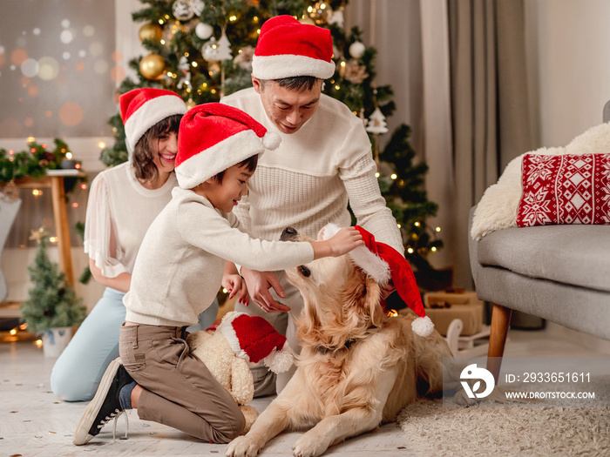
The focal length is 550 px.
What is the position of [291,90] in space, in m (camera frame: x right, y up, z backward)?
(-0.04, 0.42, -1.67)

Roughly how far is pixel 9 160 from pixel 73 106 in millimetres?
656

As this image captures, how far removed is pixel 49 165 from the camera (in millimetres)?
3127

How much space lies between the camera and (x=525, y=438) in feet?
4.70

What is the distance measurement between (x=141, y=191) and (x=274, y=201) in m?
0.52

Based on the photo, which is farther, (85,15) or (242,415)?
(85,15)

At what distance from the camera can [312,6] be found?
114 inches

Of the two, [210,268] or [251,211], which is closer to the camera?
[210,268]

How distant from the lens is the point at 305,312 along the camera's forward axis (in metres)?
1.57

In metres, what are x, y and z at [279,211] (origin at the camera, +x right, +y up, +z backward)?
(-0.09, 0.06, -1.97)

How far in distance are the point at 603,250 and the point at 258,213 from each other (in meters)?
1.13

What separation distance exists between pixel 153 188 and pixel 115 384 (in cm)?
81

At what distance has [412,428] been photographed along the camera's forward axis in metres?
1.54

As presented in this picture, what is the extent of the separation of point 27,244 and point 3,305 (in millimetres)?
403

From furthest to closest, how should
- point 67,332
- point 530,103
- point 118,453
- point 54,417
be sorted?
point 530,103, point 67,332, point 54,417, point 118,453

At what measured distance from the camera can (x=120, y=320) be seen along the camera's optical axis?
2020 millimetres

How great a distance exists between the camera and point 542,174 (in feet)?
6.16

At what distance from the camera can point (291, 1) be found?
2721mm

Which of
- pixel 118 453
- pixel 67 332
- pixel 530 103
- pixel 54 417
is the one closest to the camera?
pixel 118 453

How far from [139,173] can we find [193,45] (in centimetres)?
124

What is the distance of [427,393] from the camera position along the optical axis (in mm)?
1893

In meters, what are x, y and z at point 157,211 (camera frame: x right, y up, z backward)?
(-0.56, 0.06, -2.06)

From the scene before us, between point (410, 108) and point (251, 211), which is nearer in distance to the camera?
point (251, 211)
